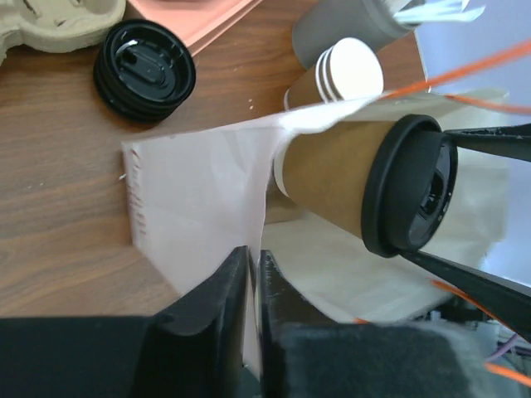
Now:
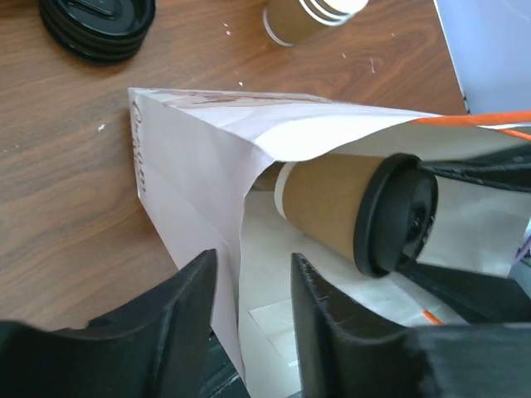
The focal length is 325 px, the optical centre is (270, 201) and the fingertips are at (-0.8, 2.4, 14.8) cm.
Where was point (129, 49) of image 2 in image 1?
[162, 113]
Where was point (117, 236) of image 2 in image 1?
[117, 282]
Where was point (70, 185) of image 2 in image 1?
[82, 227]
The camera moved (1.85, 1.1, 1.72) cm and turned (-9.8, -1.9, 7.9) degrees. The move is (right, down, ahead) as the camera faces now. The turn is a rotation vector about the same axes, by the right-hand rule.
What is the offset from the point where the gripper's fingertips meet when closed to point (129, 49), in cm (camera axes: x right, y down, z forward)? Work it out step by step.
Match in image 1: (162, 113)
Lens distortion: small, but there's too little parallax to triangulate reliably
Depth ≈ 30.9 cm
Right of the camera ≈ -13.7 cm
Down from the camera ≈ -14.7 cm
Offset = (right, down, depth) - fingertips = (-13.7, -14.7, 30.9) - (-0.8, 2.4, 14.8) = (-12.9, -17.1, 16.1) cm
Would closing now pinch that exact spot? no
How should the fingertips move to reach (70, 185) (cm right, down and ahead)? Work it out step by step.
Match in image 1: (82, 227)
Lens distortion: small
With the camera's turn undone = (82, 227) rotated by (9.8, 1.9, -7.9) degrees = (99, 196)
Disparity in x = 99 - 70 = 29 px
Pixels from centre = 99 - 270 = -171 px
Depth = (focal length * move right - pixels from centre * move ahead) / disparity = (325 * 1.85 - (-171) * 1.72) / 29 = (601.25 - (-294.12)) / 29 = 895.37 / 29 = 30.9 cm
Right of the camera ≈ -19.3 cm
Down from the camera ≈ -1.6 cm
Offset = (right, down, depth) - fingertips = (-19.3, -1.6, 30.9) - (-0.8, 2.4, 14.8) = (-18.5, -4.0, 16.1) cm
Would closing now pinch that exact spot? no
